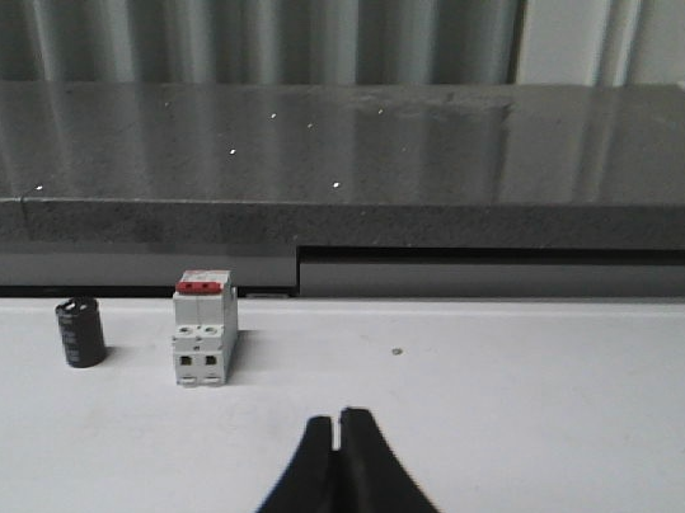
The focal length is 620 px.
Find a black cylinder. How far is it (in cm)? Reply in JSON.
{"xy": [83, 333], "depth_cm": 46.8}
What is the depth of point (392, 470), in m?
0.090
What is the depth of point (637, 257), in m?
0.578
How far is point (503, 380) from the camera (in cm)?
46.7
